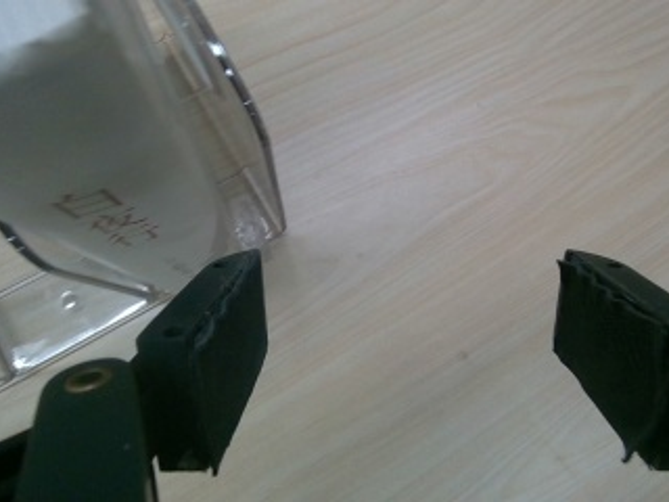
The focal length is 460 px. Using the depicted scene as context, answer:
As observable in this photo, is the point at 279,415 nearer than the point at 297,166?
Yes

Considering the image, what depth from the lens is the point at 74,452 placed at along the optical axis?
0.053 metres

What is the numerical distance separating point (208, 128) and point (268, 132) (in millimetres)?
35

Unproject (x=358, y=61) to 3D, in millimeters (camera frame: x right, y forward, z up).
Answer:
(16, 292, 122)

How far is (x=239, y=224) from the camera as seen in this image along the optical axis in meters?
0.268

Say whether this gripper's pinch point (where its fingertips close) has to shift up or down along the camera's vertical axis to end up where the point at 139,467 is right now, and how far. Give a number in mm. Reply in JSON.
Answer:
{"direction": "down", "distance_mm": 16}

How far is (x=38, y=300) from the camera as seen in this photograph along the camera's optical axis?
253 mm

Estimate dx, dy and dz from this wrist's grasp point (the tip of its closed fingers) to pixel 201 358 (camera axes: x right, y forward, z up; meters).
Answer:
(-0.038, -0.042, -0.009)

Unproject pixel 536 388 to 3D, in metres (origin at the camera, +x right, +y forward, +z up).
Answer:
(0.122, 0.264, -0.083)

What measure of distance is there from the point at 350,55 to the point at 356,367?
0.641 ft

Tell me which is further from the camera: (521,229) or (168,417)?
(521,229)

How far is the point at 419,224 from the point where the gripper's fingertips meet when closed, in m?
0.169

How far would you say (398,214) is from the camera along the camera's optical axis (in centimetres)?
27.7

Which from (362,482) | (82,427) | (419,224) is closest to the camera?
(82,427)

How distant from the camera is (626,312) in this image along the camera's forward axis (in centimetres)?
7.4

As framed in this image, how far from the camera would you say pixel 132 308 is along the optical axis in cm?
25.6

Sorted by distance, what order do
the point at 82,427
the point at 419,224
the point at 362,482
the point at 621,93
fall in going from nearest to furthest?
1. the point at 82,427
2. the point at 362,482
3. the point at 419,224
4. the point at 621,93

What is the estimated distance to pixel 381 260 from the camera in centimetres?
27.1

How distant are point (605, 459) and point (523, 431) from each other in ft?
0.177

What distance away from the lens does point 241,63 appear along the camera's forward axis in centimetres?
28.6

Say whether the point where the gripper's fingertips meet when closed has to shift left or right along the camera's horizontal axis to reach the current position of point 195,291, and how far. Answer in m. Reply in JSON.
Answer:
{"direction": "left", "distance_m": 0.043}

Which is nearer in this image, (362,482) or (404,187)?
(362,482)

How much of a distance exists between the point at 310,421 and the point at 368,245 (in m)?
0.105

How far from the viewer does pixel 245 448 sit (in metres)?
0.249

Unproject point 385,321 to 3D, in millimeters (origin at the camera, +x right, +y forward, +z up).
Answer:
(31, 266, -41)

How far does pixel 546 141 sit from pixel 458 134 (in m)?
0.061

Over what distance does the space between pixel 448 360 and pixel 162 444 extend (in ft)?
0.713
